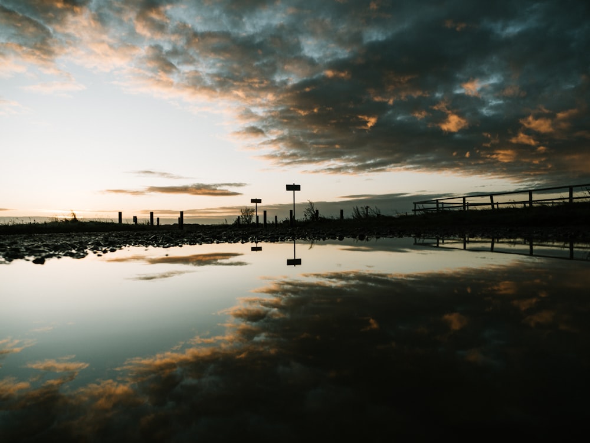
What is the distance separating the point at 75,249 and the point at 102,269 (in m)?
4.89

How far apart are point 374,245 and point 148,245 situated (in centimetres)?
735

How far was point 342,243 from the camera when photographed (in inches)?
395

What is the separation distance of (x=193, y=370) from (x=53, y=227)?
30.1 metres

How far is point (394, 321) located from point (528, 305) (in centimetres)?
123

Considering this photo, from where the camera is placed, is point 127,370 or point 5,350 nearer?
point 127,370

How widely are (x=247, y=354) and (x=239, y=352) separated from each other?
6 centimetres

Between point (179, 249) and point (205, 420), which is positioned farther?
point (179, 249)

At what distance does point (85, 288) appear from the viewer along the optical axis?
4.11 meters

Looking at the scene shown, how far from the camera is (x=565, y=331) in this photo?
2.16 meters

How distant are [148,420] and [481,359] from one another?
5.33 ft

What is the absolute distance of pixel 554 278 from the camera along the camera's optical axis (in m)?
3.91

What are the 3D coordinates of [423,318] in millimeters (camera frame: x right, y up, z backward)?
(972, -729, -2566)

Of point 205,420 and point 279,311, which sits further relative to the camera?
point 279,311

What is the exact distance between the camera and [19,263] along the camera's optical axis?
6.80 meters

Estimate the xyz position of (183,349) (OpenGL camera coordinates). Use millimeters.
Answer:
(-682, -785, -2088)

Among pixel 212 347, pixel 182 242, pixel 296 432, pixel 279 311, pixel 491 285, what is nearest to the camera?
pixel 296 432

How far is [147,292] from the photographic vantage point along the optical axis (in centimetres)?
378

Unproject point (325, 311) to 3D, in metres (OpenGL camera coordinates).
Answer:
(0.25, -0.75, -2.82)

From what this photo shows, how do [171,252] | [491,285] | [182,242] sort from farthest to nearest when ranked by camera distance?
[182,242], [171,252], [491,285]

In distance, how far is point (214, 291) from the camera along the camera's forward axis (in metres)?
3.76

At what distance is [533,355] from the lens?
182 cm

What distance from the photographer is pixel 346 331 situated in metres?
2.30
